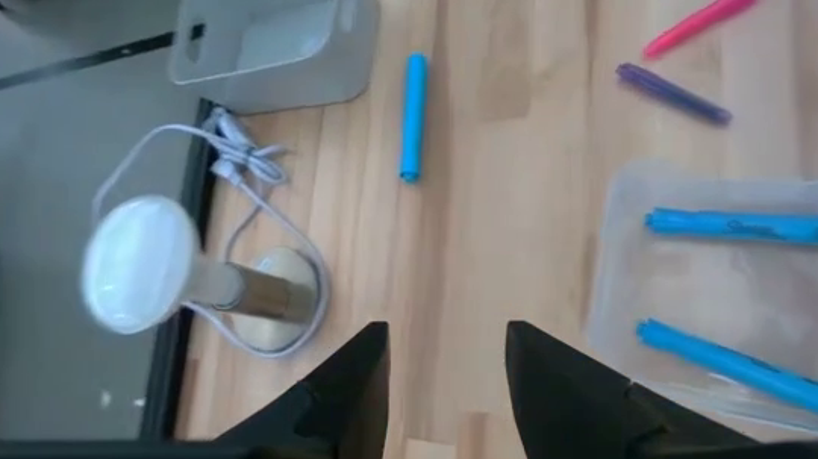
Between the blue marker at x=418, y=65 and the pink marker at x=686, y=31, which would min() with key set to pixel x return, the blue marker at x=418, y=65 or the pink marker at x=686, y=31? The blue marker
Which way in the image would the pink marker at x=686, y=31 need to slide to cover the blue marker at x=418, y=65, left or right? Left
